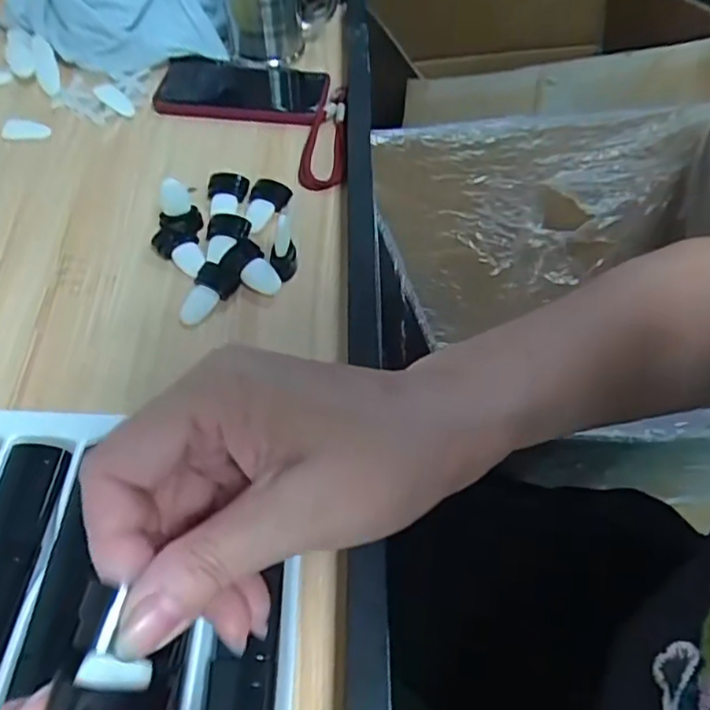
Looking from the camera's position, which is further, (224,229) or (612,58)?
(612,58)

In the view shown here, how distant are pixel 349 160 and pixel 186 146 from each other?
15.8cm

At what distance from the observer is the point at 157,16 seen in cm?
65.2

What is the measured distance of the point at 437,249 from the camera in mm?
778

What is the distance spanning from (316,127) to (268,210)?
0.392 feet

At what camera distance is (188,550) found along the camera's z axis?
6.99 inches

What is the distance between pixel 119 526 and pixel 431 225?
0.634 m

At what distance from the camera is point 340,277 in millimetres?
474

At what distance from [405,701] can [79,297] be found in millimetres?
395

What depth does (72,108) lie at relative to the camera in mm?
612

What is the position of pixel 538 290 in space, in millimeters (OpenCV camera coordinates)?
(237, -83, 807)

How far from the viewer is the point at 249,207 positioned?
1.723 ft

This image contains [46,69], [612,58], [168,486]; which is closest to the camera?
[168,486]

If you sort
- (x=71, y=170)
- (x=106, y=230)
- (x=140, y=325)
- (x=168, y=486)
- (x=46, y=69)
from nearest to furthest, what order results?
1. (x=168, y=486)
2. (x=140, y=325)
3. (x=106, y=230)
4. (x=71, y=170)
5. (x=46, y=69)

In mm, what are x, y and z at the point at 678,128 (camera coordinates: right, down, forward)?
(385, -270, 742)

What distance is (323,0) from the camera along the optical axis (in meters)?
0.747

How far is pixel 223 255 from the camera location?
48.4cm

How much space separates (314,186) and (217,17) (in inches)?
10.50

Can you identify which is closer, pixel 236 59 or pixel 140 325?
pixel 140 325

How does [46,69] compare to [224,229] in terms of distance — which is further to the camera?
[46,69]

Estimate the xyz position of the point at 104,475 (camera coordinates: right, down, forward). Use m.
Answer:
(-0.072, 0.035, 0.179)

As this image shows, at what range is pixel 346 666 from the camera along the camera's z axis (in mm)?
304

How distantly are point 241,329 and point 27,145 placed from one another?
1.017 ft
